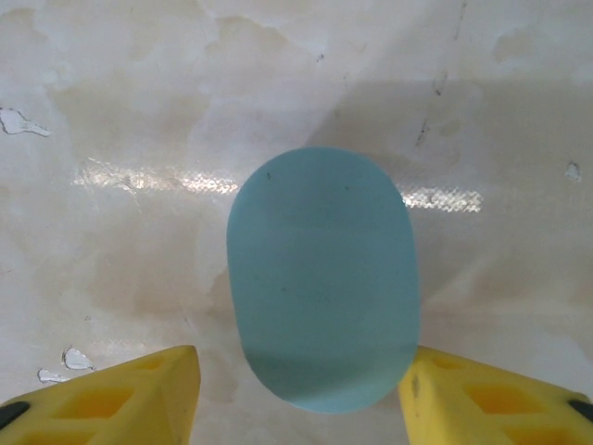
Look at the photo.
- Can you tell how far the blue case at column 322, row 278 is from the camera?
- 7.5 cm
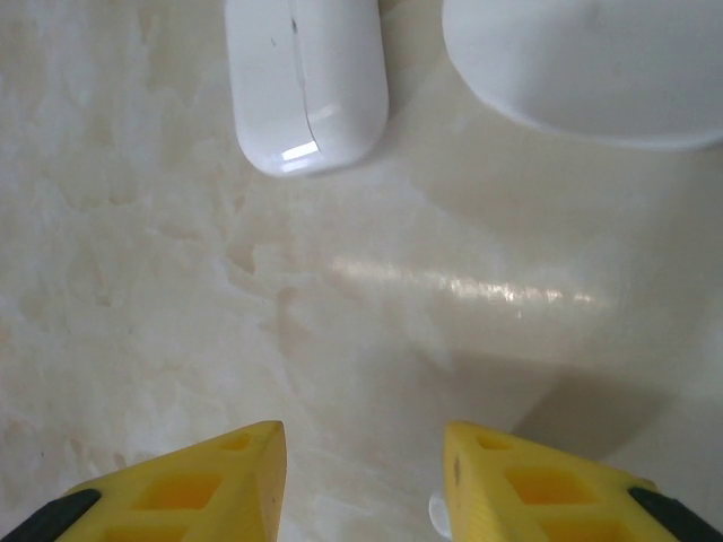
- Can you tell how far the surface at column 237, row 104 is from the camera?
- 11.8 cm
